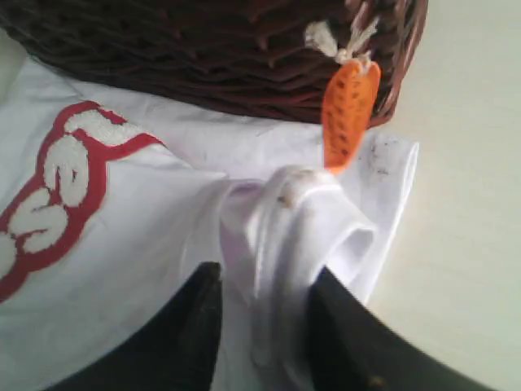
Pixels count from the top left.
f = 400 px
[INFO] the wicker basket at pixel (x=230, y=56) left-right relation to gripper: left
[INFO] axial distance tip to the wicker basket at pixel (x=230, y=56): 11 centimetres
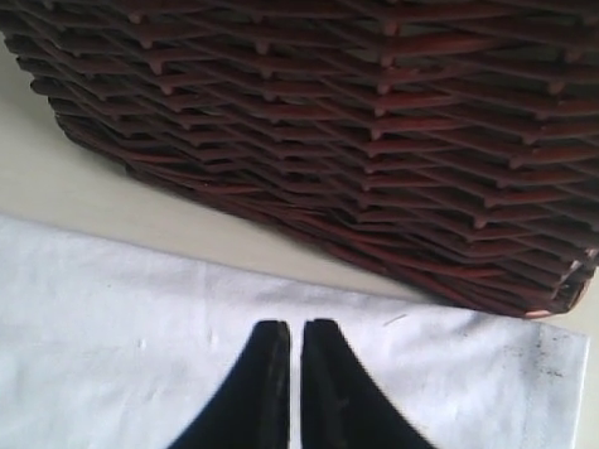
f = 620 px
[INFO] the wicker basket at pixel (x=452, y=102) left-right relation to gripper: right
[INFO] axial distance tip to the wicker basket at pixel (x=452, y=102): 8 centimetres
